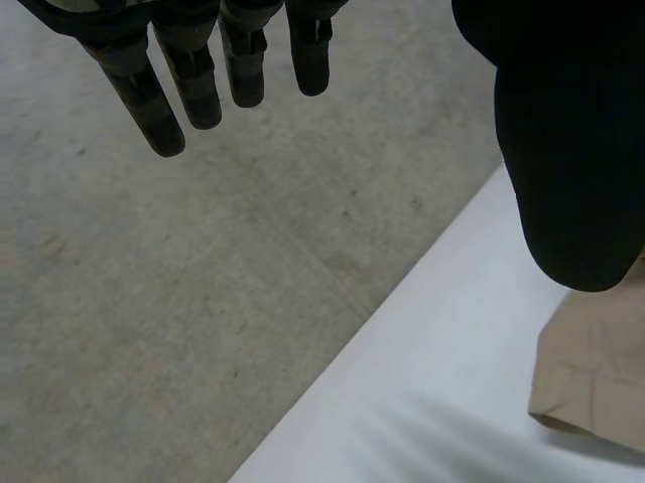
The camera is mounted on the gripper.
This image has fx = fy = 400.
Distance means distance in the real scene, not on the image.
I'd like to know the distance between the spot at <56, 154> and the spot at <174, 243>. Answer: 20.4 centimeters
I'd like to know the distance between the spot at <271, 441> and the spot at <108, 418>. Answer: 22.9 centimeters
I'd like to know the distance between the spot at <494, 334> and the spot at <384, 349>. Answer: 18.1 centimeters
